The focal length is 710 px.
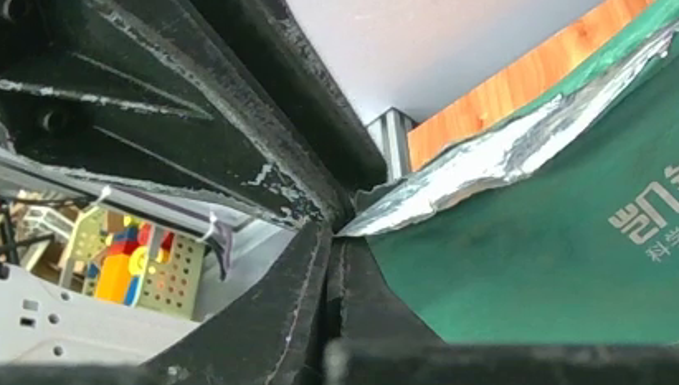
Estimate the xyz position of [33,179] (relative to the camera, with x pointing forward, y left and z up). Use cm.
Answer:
(78.3, 33.3, 1.5)

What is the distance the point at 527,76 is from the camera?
0.61 metres

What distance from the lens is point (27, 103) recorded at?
0.16 meters

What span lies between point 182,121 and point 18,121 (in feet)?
0.13

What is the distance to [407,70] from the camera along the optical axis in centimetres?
68.9

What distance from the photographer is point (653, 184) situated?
0.13 m

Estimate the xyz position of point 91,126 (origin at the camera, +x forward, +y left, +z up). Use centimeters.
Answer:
(17.0, 5.9, 1.6)

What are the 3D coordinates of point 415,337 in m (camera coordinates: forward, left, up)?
(0.088, -0.009, -0.018)

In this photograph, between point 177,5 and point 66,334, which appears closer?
point 177,5

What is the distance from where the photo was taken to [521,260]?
141 mm

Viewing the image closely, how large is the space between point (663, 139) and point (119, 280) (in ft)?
2.90

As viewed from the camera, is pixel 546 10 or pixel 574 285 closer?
pixel 574 285

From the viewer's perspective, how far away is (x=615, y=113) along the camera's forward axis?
4.76 inches

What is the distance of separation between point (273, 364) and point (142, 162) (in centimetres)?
9.8

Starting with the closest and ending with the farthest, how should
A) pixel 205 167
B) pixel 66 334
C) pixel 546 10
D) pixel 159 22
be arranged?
pixel 159 22
pixel 205 167
pixel 66 334
pixel 546 10

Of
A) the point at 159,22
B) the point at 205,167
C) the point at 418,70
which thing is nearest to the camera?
the point at 159,22

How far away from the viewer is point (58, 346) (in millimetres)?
414

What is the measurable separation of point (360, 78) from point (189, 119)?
562mm

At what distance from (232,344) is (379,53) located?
60.6 centimetres

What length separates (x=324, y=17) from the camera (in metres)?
0.63

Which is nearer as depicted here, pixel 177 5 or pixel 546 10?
pixel 177 5

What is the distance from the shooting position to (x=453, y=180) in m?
0.13
